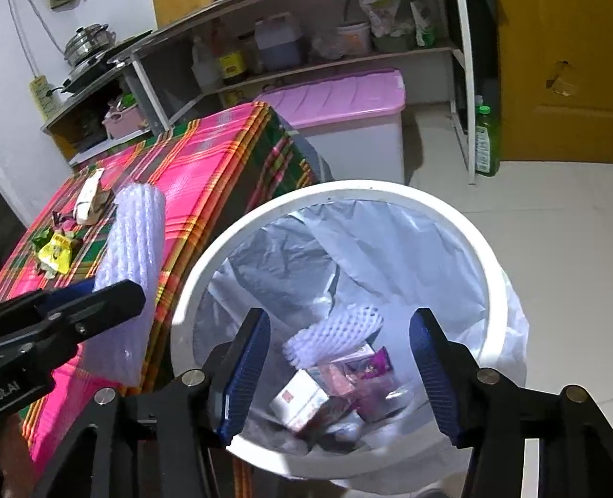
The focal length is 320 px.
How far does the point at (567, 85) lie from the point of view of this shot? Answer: 62.8 cm
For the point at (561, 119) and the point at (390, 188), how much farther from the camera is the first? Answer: 44.8 cm
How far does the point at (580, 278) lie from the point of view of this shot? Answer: 57.3 cm
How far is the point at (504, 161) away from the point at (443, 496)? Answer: 101.3 cm
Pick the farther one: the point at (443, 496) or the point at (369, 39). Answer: The point at (369, 39)
